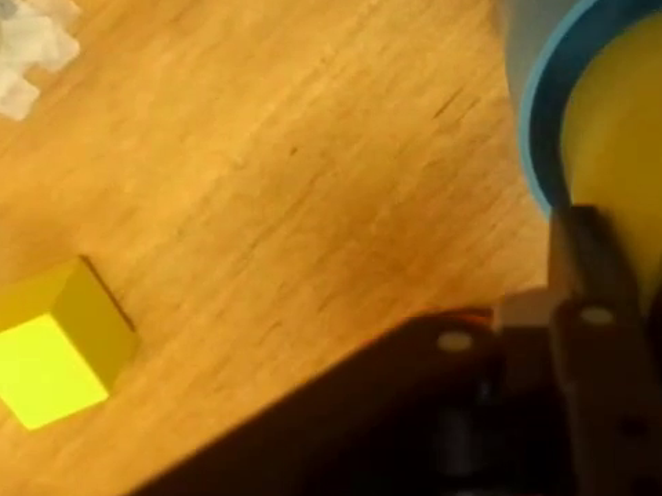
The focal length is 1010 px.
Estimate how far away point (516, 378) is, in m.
0.123
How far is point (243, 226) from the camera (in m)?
0.312
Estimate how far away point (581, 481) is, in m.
0.089
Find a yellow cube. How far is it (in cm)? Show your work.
Position in the image: (51, 349)
Edge pixels: (12, 285), (91, 404)
Size in pixels = √((91 - 12)² + (404 - 285)²) = 143 px
Physical size ≈ 4.3 cm
Depth = focal length × physical size / size in pixels = 1010 × 4.3 / 143 = 30.4 cm
